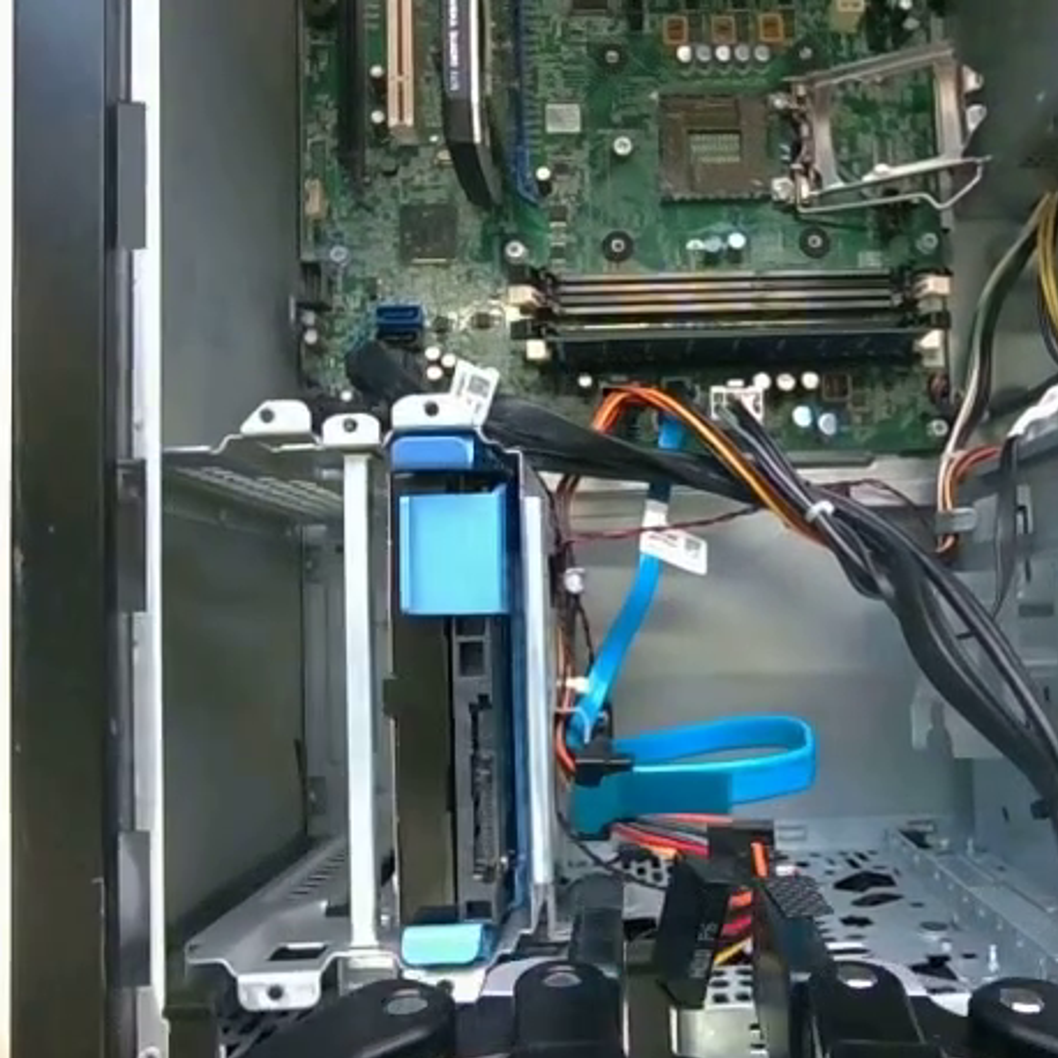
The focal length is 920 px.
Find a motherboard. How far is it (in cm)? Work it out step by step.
Location: (560, 190)
Edge pixels: (303, 228), (945, 228)
Apparent size = 945 − 303 = 642 px
Real size ≈ 24.4 cm
Distance = focal length × real size ÷ apparent size = 920 × 24.4 ÷ 642 = 35.0 cm
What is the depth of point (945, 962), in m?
0.23
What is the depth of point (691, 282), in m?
0.34
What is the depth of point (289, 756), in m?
0.32
